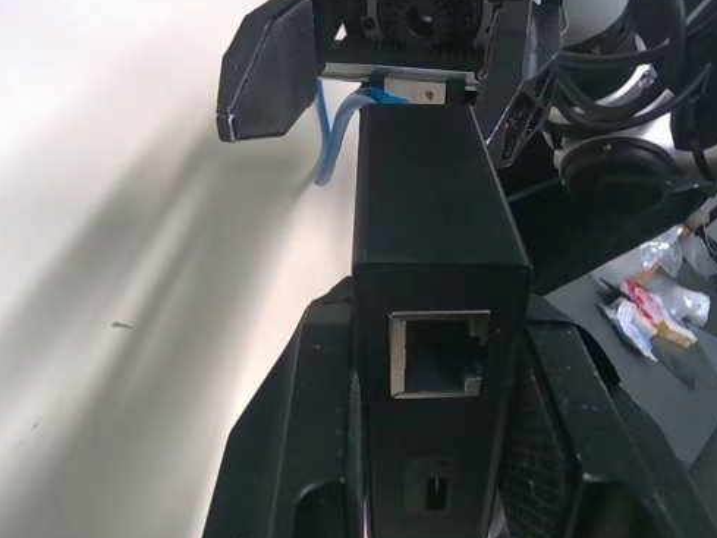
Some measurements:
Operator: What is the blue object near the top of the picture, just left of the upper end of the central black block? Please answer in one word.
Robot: Cable
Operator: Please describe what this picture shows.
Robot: A black rectangular device with a metal-rimmed square port is positioned between dark gripper fingers above a pale surface, with robotic equipment and some plastic packaging in the background.
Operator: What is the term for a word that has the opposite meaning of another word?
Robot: Such a word is called an antonym.
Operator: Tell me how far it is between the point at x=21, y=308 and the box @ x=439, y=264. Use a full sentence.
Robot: The point at x=21, y=308 and the box @ x=439, y=264 sit about 6.7 inches from each other.
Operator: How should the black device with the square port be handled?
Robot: Grip its sides gently, keeping the port clear.
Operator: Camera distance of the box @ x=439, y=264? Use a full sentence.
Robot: The scene depth at the box @ x=439, y=264 is 2.7 inches.
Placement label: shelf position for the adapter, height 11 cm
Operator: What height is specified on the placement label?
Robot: The specified height is 11 cm.
